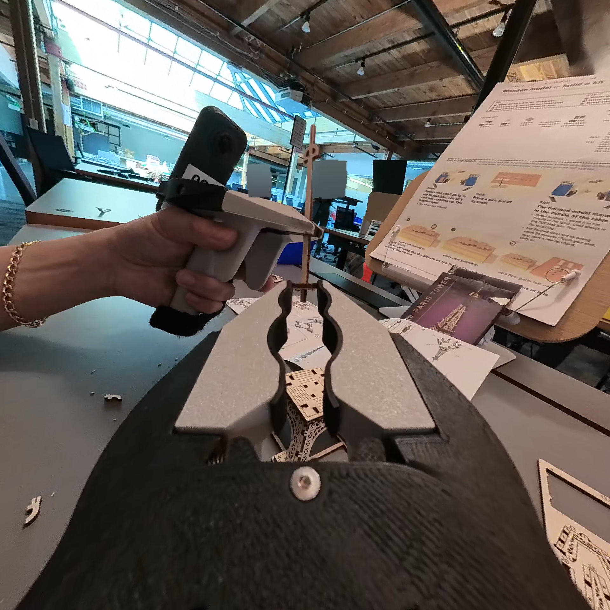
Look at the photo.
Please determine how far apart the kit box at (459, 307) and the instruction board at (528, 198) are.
0.21 m
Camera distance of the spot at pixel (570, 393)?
0.39 m
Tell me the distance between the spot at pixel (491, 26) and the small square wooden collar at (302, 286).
5.16 m
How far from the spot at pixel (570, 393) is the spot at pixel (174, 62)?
6.91 m
